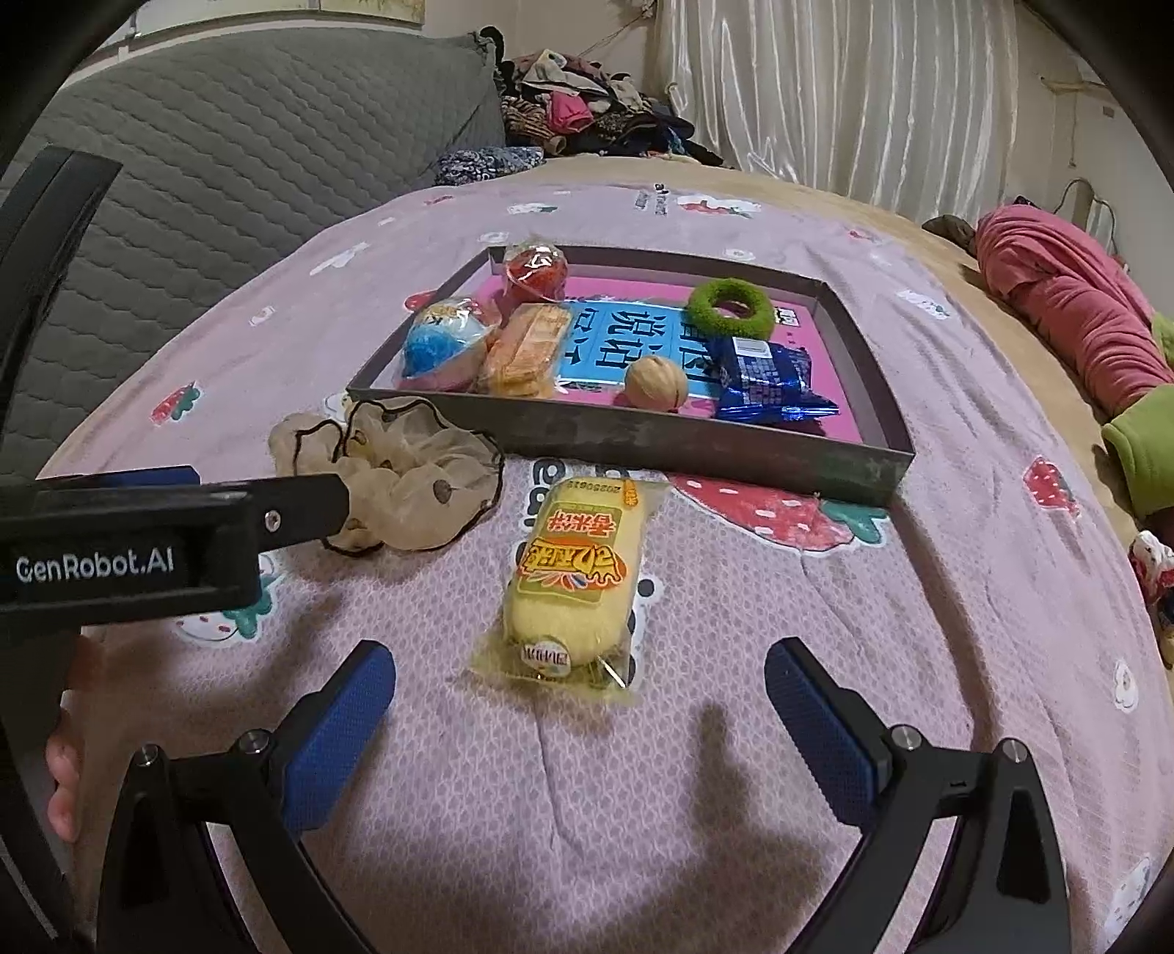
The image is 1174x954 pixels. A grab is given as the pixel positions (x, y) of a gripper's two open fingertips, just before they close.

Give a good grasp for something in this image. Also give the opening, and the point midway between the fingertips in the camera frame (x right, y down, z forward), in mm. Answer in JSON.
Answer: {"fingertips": [[710, 377], [821, 386]], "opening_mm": 73, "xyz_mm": [108, -77, 240]}

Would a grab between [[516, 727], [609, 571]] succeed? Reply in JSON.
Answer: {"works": false, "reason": "finger_hits_object"}

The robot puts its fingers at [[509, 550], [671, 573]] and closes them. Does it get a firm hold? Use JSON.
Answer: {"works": true}

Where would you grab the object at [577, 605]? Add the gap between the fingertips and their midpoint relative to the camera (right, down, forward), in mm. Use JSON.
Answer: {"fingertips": [[500, 573], [668, 595]], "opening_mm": 62, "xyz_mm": [0, 26, 160]}

